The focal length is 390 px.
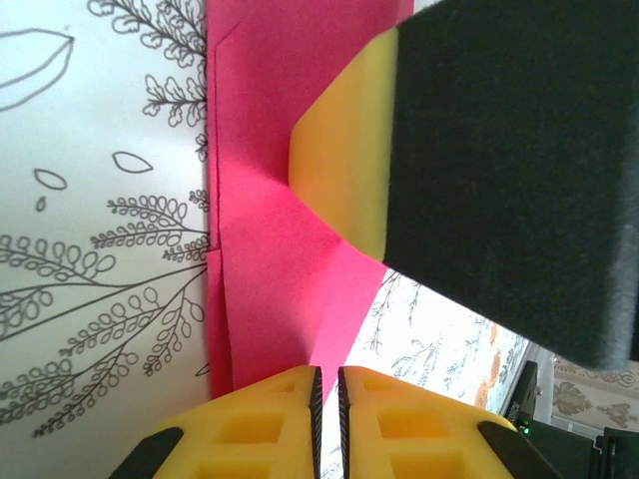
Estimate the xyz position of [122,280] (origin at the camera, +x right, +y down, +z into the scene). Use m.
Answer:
(-0.036, 0.007, 0.069)

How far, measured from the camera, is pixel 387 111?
0.058m

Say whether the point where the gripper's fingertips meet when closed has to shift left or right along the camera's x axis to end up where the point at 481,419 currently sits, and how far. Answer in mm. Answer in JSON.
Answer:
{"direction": "right", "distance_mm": 25}

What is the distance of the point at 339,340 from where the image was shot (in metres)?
0.125

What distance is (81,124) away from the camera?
2.43 inches

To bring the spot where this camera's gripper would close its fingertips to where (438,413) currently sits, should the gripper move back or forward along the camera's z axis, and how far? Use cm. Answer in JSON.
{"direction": "back", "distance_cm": 2.7}

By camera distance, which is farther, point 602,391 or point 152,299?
point 602,391

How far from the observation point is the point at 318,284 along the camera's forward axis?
110 millimetres

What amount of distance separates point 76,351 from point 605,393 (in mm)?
764

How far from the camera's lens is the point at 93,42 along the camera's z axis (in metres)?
0.062

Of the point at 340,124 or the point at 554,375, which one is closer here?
the point at 340,124

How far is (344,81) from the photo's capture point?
0.211 feet

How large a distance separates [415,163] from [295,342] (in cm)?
6.7

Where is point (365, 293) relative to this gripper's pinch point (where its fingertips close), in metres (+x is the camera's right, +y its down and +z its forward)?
(0.013, -0.016, 0.040)

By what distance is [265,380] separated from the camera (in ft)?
0.264

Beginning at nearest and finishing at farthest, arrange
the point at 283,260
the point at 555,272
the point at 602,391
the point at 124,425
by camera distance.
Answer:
the point at 555,272
the point at 124,425
the point at 283,260
the point at 602,391

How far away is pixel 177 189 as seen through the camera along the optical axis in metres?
0.076

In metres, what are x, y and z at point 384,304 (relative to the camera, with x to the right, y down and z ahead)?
(0.024, 0.025, 0.149)

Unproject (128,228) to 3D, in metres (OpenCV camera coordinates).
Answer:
(-0.035, -0.002, 0.069)

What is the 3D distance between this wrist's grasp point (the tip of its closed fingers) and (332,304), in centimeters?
2.9

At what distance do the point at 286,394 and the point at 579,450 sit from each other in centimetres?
36.7

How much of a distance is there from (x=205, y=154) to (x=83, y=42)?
2.7 centimetres

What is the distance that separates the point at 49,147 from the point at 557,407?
0.813 metres

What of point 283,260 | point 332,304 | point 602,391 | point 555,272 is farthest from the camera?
point 602,391

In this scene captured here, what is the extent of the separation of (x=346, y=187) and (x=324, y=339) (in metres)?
0.066

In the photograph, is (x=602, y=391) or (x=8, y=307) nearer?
(x=8, y=307)

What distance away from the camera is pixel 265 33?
0.086 m
